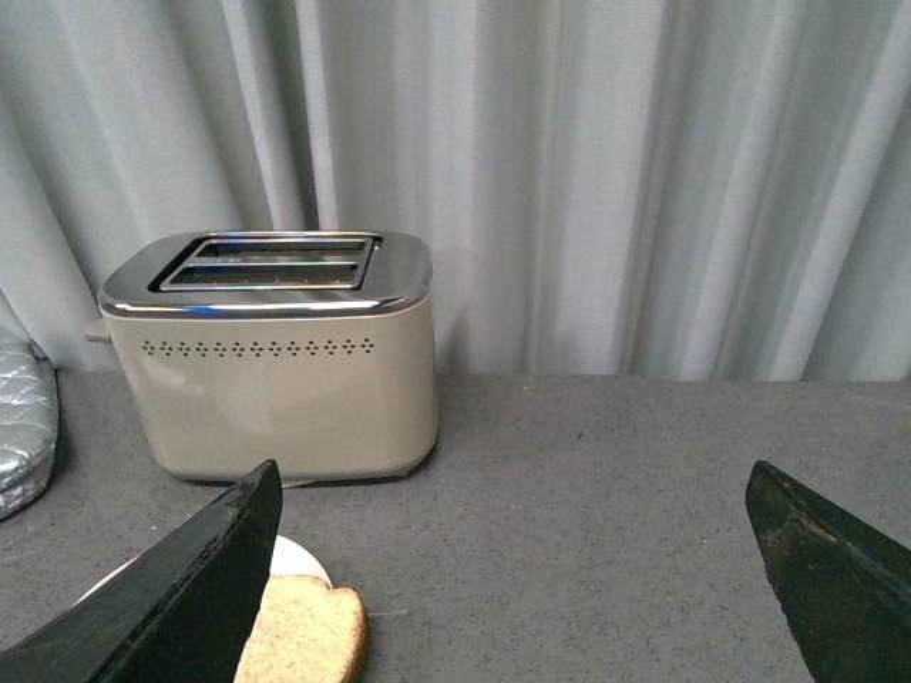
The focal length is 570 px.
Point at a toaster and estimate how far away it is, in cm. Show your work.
Location: (278, 356)
Edges: (118, 357), (433, 357)
Span in pixels = 433 - 118 = 315 px
Physical span ≈ 23.7 cm
Depth = focal length * physical span / span in pixels = 570 * 23.7 / 315 = 42.9 cm
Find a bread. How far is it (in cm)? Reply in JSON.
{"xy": [301, 626], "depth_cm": 35.0}
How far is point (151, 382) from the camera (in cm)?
42.6
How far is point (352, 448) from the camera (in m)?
0.462
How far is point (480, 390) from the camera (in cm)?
62.2
